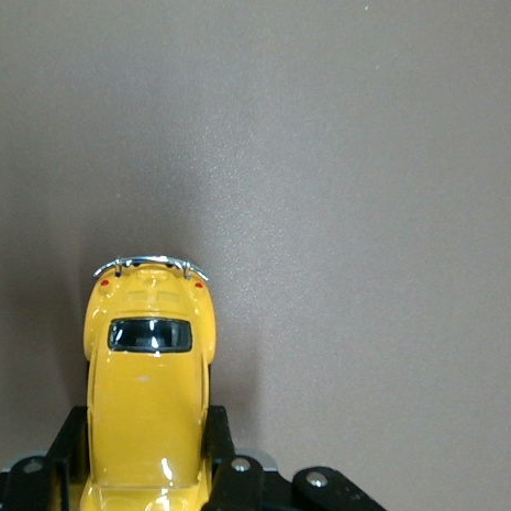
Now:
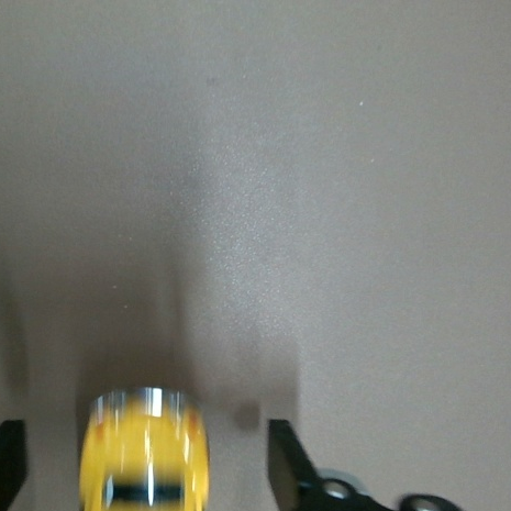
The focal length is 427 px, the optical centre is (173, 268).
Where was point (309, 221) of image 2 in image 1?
[317, 127]
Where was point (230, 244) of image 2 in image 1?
[237, 151]
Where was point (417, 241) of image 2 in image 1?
[427, 148]
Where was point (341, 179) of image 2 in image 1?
[350, 84]
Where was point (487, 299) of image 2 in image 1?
[500, 209]
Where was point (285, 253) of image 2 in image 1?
[293, 160]
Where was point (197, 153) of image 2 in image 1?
[202, 57]
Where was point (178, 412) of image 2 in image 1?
moved
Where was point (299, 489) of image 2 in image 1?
on the gripper
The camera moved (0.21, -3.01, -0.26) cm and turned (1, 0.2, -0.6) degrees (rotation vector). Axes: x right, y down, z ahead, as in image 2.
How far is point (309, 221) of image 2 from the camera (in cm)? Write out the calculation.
Match in image 1: (317, 127)
Lens distortion: small
Without the rotation = (317, 127) rotated by (-1, -0.2, 0.6) degrees = (316, 137)
Shift in y = 137 - 221 = -84 px
Pixels from centre = 137 - 268 = -131 px
Depth = (focal length × move down - pixels from centre × move ahead) / shift = (427 × (-3.01) - (-131) × (-0.26)) / (-84) = (-1285.27 - 34.06) / (-84) = -1319.33 / (-84) = 15.7 cm
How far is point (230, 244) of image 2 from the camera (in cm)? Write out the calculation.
Match in image 1: (237, 151)
Lens distortion: small
Without the rotation = (237, 151) rotated by (-1, -0.2, 0.6) degrees = (236, 160)
Shift in y = 160 - 244 = -84 px
Pixels from centre = 160 - 268 = -108 px
Depth = (focal length × move down - pixels from centre × move ahead) / shift = (427 × (-3.01) - (-108) × (-0.26)) / (-84) = (-1285.27 - 28.08) / (-84) = -1313.35 / (-84) = 15.6 cm
